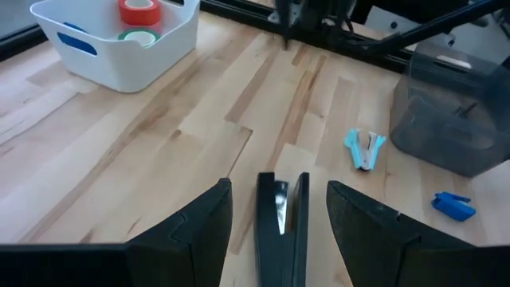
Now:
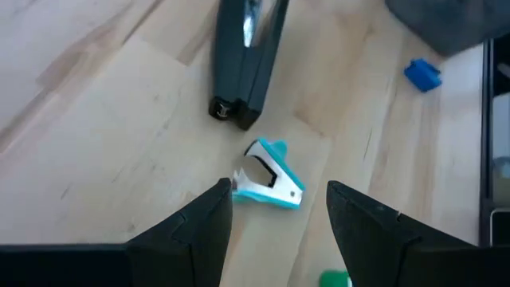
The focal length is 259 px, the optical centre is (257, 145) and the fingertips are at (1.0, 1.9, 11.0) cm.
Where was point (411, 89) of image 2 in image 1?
[447, 221]
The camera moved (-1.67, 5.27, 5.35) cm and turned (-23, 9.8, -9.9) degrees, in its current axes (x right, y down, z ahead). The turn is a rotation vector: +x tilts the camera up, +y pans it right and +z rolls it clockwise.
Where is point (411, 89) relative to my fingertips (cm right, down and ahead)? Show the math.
In image 1: (447, 221)
Lens distortion: small
Without the rotation = (447, 221) rotated by (23, -9.8, 9.9) degrees = (374, 137)
Disparity in y = 137 - 89 = 48 px
Pixels from centre = 137 - 145 = -8 px
Depth = (focal length * move down - pixels from centre * move ahead) / disparity = (259 * 5.27 - (-8) * 5.35) / 48 = (1364.93 - (-42.8)) / 48 = 1407.73 / 48 = 29.3 cm
Right of the camera ≈ 17.7 cm
Down from the camera ≈ -6.4 cm
Offset = (right, down, depth) - fingertips = (17.7, -6.4, 29.3) - (1.0, 1.9, 11.0) = (16.7, -8.3, 18.3) cm
If I closed now, would that point be between the fingertips? no
